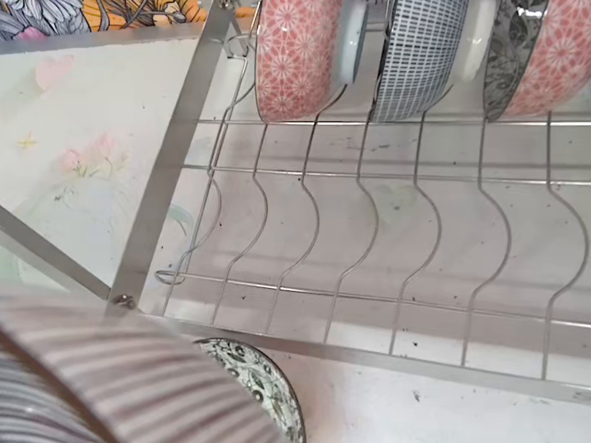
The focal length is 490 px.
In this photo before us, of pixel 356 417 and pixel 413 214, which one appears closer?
pixel 356 417

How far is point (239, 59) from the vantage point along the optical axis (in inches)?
18.95

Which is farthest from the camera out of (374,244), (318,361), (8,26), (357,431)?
(8,26)

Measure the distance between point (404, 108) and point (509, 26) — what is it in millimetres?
95

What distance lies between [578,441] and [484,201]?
5.89 inches

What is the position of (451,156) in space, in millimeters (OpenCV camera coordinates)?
(114, -42, 367)

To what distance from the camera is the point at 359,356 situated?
0.956ft

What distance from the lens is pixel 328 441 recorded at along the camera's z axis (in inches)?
11.64

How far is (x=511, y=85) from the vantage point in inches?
11.48

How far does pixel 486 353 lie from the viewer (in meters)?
0.296

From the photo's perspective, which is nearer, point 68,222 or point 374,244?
point 374,244

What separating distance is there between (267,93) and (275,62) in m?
0.021

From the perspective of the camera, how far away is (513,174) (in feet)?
1.137

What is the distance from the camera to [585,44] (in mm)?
259

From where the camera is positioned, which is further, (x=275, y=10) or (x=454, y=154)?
(x=454, y=154)

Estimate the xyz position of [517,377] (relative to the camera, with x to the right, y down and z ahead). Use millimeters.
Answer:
(109, 73, 239)

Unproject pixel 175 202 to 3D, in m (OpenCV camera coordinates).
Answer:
(-0.104, -0.013, 0.421)

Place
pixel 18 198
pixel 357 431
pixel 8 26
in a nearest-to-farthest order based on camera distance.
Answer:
pixel 357 431 → pixel 18 198 → pixel 8 26

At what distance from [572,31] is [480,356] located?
173mm

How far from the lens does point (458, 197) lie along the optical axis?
0.350 meters

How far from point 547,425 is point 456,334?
67mm

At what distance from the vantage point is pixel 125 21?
58.5cm

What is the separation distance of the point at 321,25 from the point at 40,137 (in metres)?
0.352
